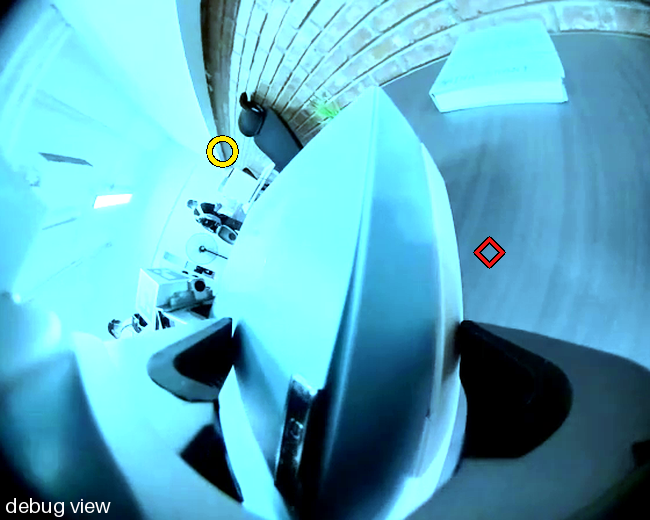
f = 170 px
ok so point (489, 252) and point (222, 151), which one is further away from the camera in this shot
point (222, 151)
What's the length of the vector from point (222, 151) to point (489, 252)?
roughly 3.16 metres
